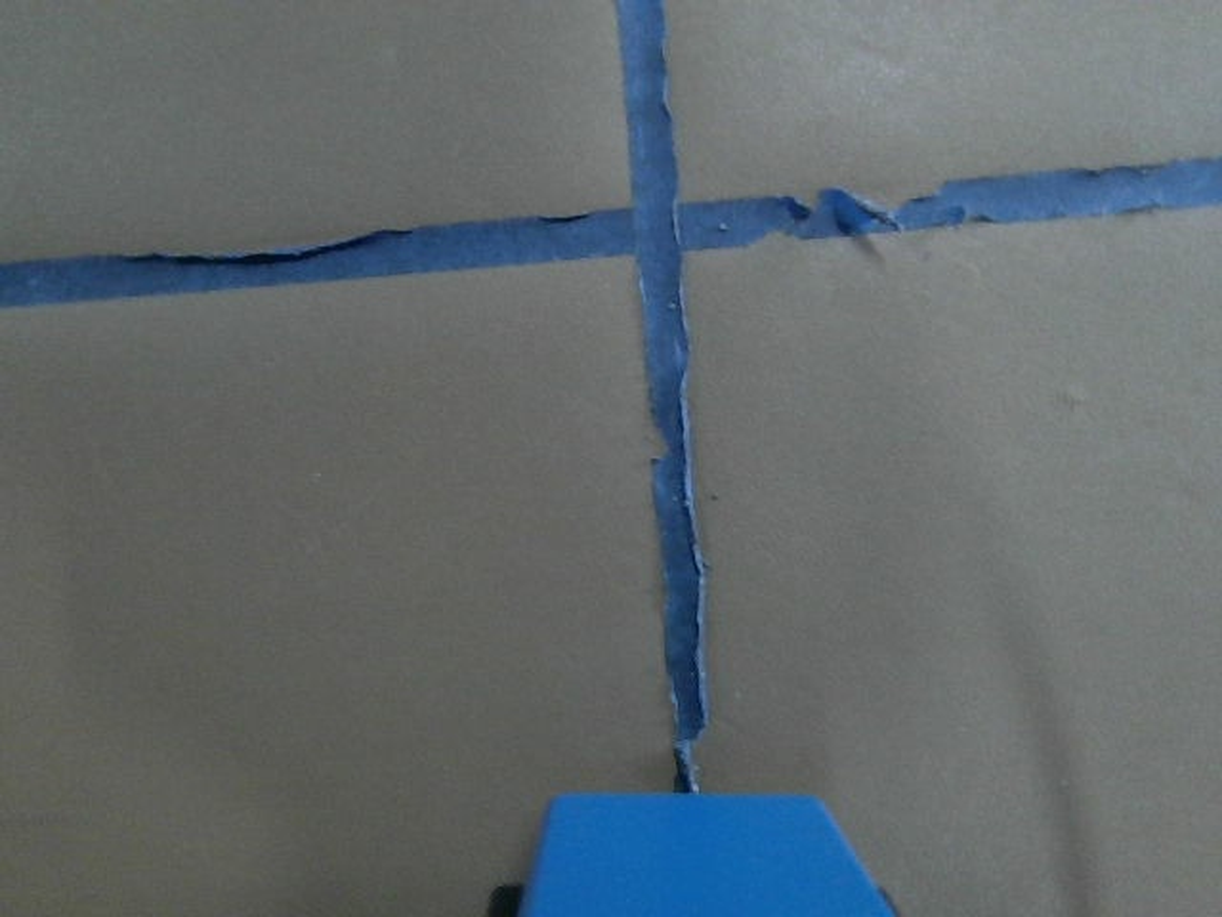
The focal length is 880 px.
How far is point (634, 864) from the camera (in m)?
0.127
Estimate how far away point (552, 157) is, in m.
0.187
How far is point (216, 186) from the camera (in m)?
0.190
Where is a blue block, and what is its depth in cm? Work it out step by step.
Pixel: (617, 854)
Edges: (537, 855), (854, 855)
Apparent size = 854 - 537 = 317 px
Physical size ~ 4.7 cm
Distance = focal length * physical size / apparent size = 880 * 4.7 / 317 = 13.0 cm
